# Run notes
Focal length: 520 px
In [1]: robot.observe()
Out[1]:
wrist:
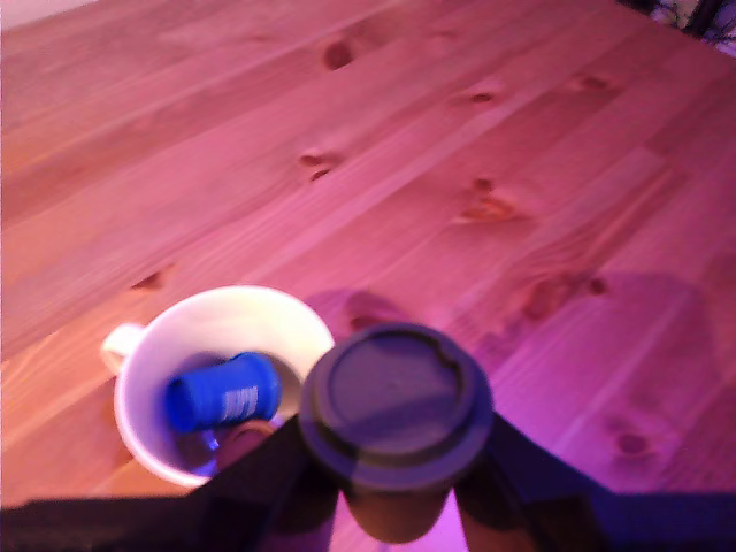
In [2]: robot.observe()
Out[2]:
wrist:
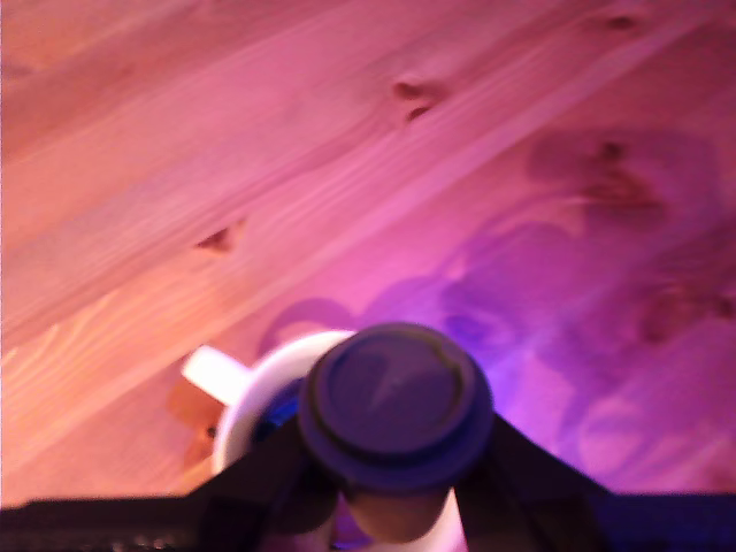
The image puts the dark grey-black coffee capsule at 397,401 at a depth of 87 mm.
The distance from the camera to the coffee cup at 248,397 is 173 mm.
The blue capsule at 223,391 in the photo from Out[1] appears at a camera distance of 223 mm.
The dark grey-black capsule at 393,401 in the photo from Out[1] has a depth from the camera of 86 mm.
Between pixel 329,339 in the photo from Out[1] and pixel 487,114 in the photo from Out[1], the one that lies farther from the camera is pixel 487,114 in the photo from Out[1].
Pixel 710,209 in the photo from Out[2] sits 310 mm from the camera.
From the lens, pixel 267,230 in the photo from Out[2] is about 276 mm away.
